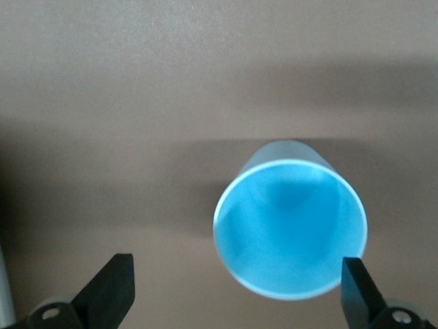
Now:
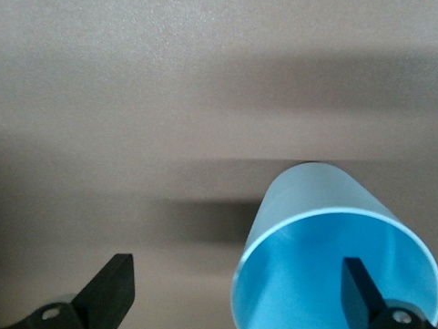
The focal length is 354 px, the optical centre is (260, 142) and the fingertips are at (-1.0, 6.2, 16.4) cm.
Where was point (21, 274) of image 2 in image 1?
[46, 251]
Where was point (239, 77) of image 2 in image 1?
[223, 73]
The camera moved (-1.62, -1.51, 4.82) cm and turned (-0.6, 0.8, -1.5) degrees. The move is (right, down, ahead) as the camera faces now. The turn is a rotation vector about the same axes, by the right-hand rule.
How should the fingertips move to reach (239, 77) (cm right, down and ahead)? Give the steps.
Same point in image 1: (223, 73)
Lens distortion: small
With the camera's turn undone = (223, 73) rotated by (0.6, -0.8, 1.5) degrees = (220, 68)
Parallax in x = 220 - 239 = -19 px
Pixels from centre = 220 - 260 = -40 px
Depth = (focal length · move right - pixels from centre · move ahead) / parallax = (354 · (-1.62) - (-40) · 4.82) / (-19) = (-573.48 - (-192.8)) / (-19) = -380.68 / (-19) = 20.0 cm
Right of the camera = (x - centre x) · depth / focal length = (239 - 260) · 20.0 / 354 = -1.2 cm
Down from the camera = (y - centre y) · depth / focal length = (77 - 142) · 20.0 / 354 = -3.7 cm
Offset = (right, down, depth) - fingertips = (-1.2, -3.7, 20.0) - (-1.0, 6.2, 16.4) = (-0.2, -9.9, 3.6) cm
Is that point where the fingertips would close? no
